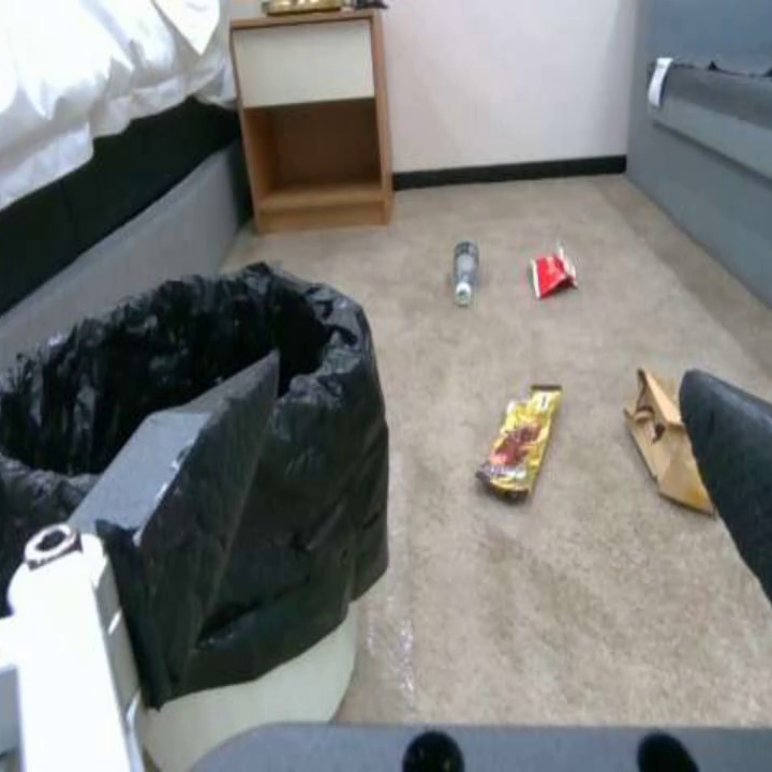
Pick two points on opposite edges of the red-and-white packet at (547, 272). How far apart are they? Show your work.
True span ≈ 9.3 cm
Opposite edges: (530, 278), (572, 264)
Apparent span = √((572 - 530)² + (278 - 264)²) = 44 px
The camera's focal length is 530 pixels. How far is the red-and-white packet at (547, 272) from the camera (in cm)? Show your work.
Distance from the camera = focal length × true span / apparent span = 530 × 9.3 / 44 = 112.0 cm
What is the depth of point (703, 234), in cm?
127.4
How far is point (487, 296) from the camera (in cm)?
114.8
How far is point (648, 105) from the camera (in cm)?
154.2
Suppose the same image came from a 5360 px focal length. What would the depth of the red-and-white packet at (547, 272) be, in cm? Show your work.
Distance from the camera = focal length × true span / apparent span = 5360 × 9.3 / 44 = 1132.9 cm
